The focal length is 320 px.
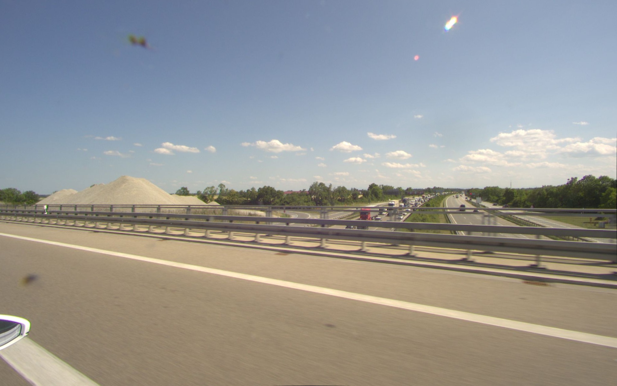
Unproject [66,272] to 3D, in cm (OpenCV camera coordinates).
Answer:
(-519, 151, 675)

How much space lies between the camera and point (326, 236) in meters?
9.11

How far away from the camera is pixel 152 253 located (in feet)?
29.9

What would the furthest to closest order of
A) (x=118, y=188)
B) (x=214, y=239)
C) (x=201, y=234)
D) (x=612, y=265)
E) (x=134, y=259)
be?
(x=118, y=188), (x=201, y=234), (x=214, y=239), (x=134, y=259), (x=612, y=265)

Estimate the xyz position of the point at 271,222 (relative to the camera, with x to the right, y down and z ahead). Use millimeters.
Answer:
(-1276, 768, 10676)

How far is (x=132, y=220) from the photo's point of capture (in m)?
15.1

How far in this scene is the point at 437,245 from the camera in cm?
744

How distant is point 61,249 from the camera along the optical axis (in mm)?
9817

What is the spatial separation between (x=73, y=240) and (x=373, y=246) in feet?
36.7

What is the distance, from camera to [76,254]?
9038 millimetres

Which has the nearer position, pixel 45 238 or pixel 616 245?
pixel 616 245

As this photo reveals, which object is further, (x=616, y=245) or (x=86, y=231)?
(x=86, y=231)

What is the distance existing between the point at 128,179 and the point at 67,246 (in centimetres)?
7864

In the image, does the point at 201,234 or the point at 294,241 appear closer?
the point at 294,241

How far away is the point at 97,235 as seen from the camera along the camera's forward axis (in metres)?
14.0

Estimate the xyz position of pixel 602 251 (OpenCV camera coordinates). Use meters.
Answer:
(5.52, 0.94, 5.94)

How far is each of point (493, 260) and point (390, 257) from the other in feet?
7.62

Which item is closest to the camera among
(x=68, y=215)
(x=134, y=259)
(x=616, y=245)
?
(x=616, y=245)

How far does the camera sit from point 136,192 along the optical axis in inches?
3013

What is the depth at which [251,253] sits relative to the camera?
30.0 ft

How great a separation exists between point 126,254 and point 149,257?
1021mm

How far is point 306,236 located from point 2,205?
3666 centimetres

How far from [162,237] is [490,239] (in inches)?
455
